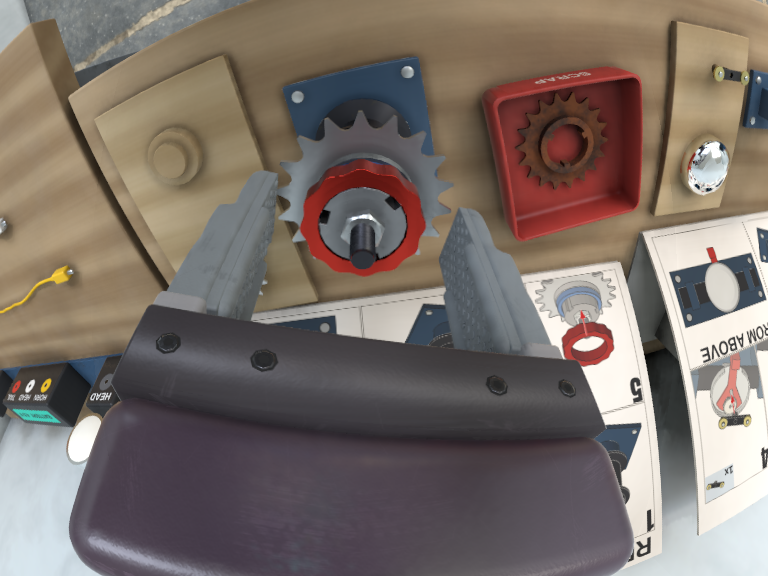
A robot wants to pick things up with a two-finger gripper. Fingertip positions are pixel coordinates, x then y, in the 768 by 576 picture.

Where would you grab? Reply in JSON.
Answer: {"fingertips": [[149, 124], [202, 186]]}

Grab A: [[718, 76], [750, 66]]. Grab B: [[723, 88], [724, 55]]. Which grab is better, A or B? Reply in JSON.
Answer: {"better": "B", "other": "finger_hits_object"}

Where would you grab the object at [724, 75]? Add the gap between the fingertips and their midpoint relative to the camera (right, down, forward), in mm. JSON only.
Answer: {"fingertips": [[717, 87], [720, 52]], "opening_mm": 31, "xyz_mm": [273, -178, 178]}

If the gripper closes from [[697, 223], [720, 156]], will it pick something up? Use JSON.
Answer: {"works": false, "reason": "finger_hits_object"}

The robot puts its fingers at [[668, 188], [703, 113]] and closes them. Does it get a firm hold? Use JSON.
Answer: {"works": false, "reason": "slips"}

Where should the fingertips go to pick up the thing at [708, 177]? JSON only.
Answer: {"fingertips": [[683, 197], [719, 126]]}

